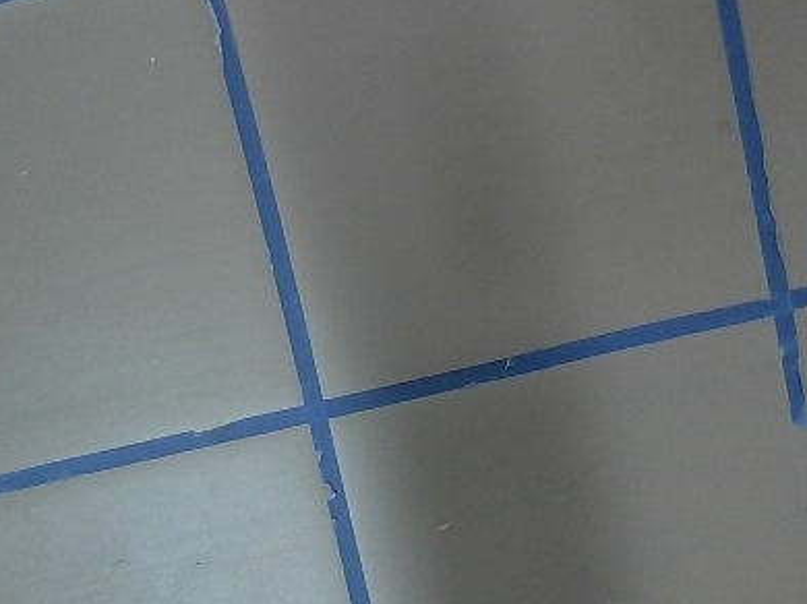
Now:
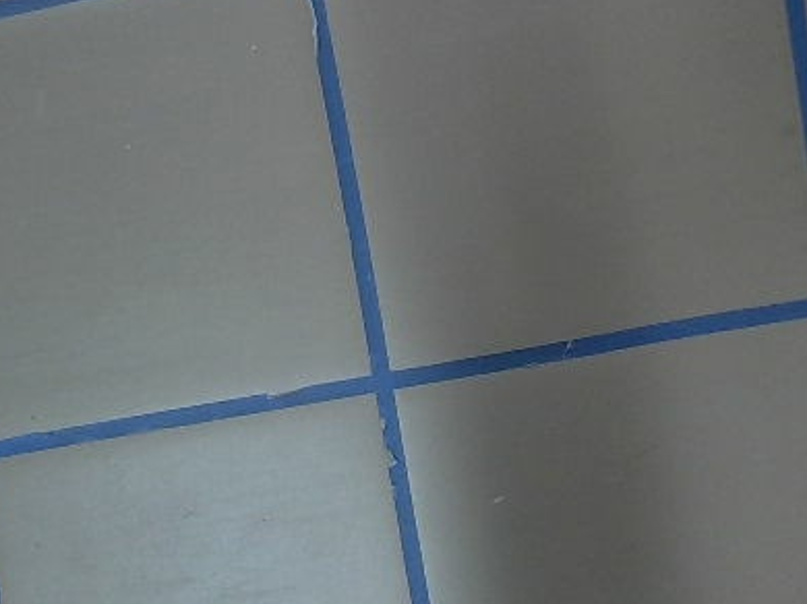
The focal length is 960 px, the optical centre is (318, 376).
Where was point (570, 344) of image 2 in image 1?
[508, 362]
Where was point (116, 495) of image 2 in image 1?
[39, 547]
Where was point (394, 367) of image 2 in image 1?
[326, 395]
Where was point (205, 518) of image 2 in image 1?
[136, 565]
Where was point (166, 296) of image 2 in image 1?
[77, 334]
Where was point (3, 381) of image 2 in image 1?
out of view
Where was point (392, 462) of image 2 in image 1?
[331, 495]
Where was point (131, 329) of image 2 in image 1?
[42, 371]
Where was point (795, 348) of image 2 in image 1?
[740, 353]
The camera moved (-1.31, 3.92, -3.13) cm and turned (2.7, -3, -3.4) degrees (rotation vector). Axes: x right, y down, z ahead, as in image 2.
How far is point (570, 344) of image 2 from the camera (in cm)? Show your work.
In image 1: (508, 362)
Lens distortion: small
Corrected for the turn = (508, 362) rotated by (-2.7, 3, 3.4) degrees = (560, 420)
Disparity in y = 420 − 344 = 76 px
Pixels from centre = 420 − 376 = 44 px
Depth = (focal length × move down − pixels from centre × move ahead) ÷ disparity = (960 × 3.92 − 44 × (-3.13)) ÷ 76 = (3763.2 − (-137.72)) ÷ 76 = 3900.92 ÷ 76 = 51.3 cm
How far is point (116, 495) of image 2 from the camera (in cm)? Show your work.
In image 1: (39, 547)
Lens distortion: small
Corrected for the turn = (39, 547) rotated by (-2.7, 3, 3.4) degrees = (80, 576)
Disparity in y = 576 − 495 = 81 px
Pixels from centre = 576 − 376 = 200 px
Depth = (focal length × move down − pixels from centre × move ahead) ÷ disparity = (960 × 3.92 − 200 × (-3.13)) ÷ 81 = (3763.2 − (-626)) ÷ 81 = 4389.2 ÷ 81 = 54.2 cm
